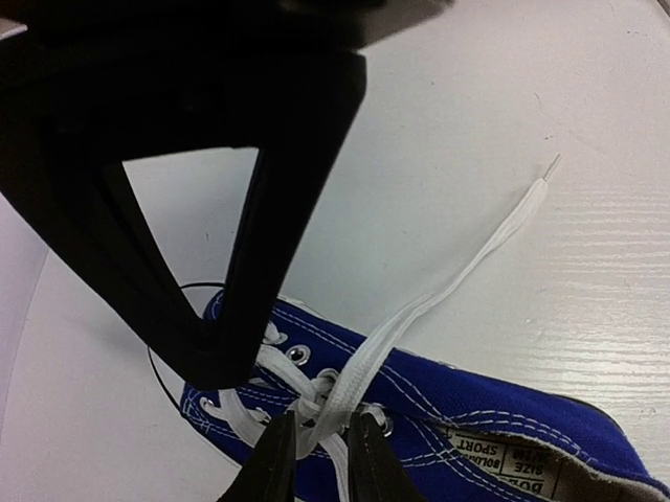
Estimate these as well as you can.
So how far away from us is the spot at 473,253 in this picture?
A: 169 mm
B: 777 mm
C: 363 mm
D: 1663 mm
Answer:
A
If I'm looking through this camera, how far away is the spot at 418,115?
A: 221 mm
B: 392 mm
Answer:
A
What distance separates the spot at 379,282 from the camera?
A: 94 mm
B: 184 mm
Answer:
B
Which is closer: the spot at 498,333, the spot at 117,196?
A: the spot at 498,333
B: the spot at 117,196
Answer:
B
Would the spot at 580,272 be farther from the viewpoint than the spot at 455,373?
A: Yes
B: No
Answer:
A
What is the true 3D distance from the spot at 455,373 to the spot at 379,282?
A: 44 mm
B: 90 mm
Answer:
B
